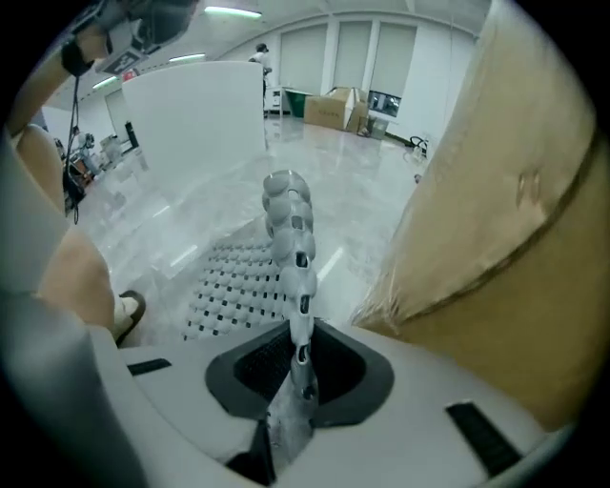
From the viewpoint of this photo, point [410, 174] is 951 millimetres away.
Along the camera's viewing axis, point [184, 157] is 477 millimetres out.
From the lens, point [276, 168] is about 730 millimetres away.
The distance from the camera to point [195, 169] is 553 millimetres.
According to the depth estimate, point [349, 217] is 517 millimetres from the camera.
